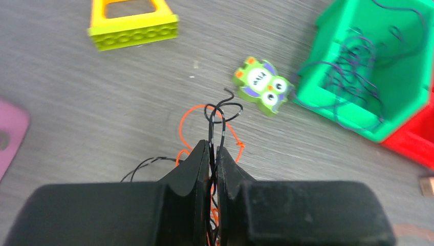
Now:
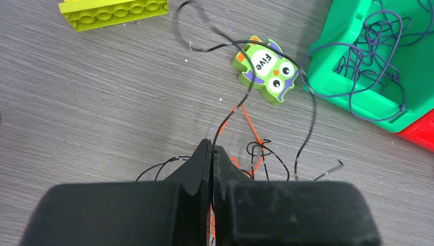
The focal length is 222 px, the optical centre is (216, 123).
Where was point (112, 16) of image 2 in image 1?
[130, 39]
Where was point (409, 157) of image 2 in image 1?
[394, 166]
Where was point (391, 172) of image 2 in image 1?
[378, 179]
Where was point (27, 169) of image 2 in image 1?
[49, 168]
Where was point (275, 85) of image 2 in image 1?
[269, 98]
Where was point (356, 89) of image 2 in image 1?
[340, 102]
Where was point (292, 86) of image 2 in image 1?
[284, 100]
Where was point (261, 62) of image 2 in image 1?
[257, 79]
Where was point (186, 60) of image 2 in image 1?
[191, 76]
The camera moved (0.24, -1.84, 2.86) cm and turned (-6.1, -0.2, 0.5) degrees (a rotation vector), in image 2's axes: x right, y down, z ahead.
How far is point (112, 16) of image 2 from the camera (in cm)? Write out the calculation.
Match in image 1: (130, 39)
Lens distortion: small
With the camera's turn undone = (130, 39) rotated by (6.1, 0.2, -0.5) degrees = (126, 12)
Parallax in x = 126 - 112 = 14 px
Pixels from centre = 126 - 216 = -90 px
Depth = (focal length * move right - pixels from centre * move ahead) / parallax = (222 * 0.24 - (-90) * 2.86) / 14 = (53.28 - (-257.4)) / 14 = 310.68 / 14 = 22.2 cm
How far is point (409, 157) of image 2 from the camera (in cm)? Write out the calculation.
Match in image 1: (394, 166)
Lens distortion: small
With the camera's turn undone = (394, 166) rotated by (6.1, 0.2, -0.5) degrees = (393, 140)
Parallax in y = 140 - 157 = -17 px
Pixels from centre = 140 - 123 = 17 px
Depth = (focal length * move down - pixels from centre * move ahead) / parallax = (222 * (-1.84) - 17 * 2.86) / (-17) = (-408.48 - 48.62) / (-17) = -457.1 / (-17) = 26.9 cm
